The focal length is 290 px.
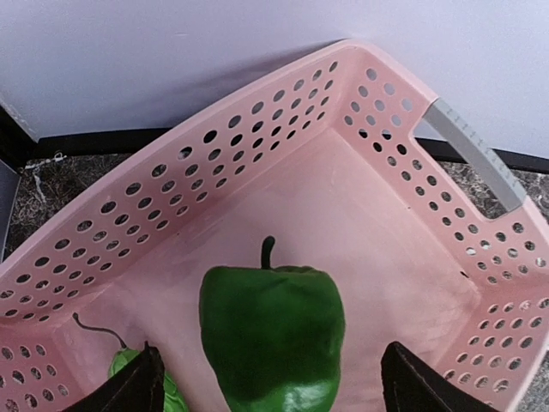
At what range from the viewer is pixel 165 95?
0.209 m

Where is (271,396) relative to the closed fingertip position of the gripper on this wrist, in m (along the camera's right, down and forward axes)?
(-0.001, 0.020, 0.007)

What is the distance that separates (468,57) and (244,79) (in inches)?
6.69

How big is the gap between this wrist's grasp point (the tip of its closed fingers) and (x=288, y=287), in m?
0.033

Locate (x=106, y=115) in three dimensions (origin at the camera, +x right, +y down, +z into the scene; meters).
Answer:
(-0.140, -0.080, 0.223)

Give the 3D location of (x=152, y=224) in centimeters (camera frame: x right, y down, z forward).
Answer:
(-6.6, 1.0, 16.1)

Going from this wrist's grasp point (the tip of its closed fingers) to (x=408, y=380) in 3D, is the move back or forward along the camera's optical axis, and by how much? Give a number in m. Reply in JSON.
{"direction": "back", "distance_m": 0.022}

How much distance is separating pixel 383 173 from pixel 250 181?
100 millimetres

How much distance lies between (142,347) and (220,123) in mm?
143

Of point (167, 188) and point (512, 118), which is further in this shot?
point (512, 118)

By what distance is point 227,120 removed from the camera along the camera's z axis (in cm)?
14.0

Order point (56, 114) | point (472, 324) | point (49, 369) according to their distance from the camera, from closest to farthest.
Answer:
point (49, 369)
point (472, 324)
point (56, 114)

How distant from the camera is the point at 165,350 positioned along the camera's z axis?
0.162 m

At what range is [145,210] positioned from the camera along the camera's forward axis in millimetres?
147

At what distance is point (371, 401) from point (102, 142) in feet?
0.978

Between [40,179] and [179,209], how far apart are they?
146 millimetres

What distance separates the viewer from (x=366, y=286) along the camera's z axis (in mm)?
184

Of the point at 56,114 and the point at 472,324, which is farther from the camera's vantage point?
the point at 56,114

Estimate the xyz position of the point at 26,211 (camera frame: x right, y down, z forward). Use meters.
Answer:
(-0.203, 0.004, 0.190)

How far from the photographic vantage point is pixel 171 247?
0.186m

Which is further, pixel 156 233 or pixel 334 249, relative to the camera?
pixel 334 249

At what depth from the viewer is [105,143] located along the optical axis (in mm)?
234

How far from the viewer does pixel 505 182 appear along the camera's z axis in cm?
12.8

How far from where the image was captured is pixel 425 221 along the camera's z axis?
20.0cm

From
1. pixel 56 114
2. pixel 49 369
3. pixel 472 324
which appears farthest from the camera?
pixel 56 114

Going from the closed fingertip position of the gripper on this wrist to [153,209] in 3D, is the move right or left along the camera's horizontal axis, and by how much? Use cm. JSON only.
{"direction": "left", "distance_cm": 6.4}

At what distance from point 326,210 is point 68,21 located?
0.723 feet
